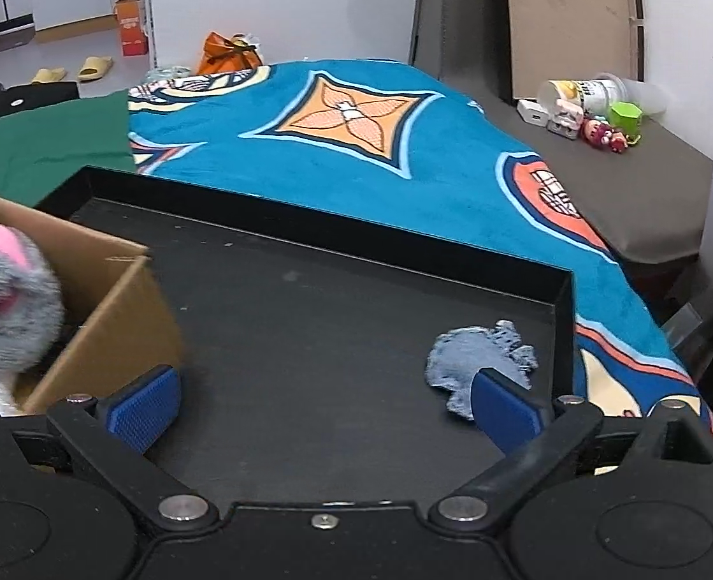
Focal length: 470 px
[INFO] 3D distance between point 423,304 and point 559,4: 61 centimetres
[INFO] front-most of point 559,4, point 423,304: Point 423,304
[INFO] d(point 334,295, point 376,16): 142 centimetres
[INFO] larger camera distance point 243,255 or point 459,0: Point 459,0
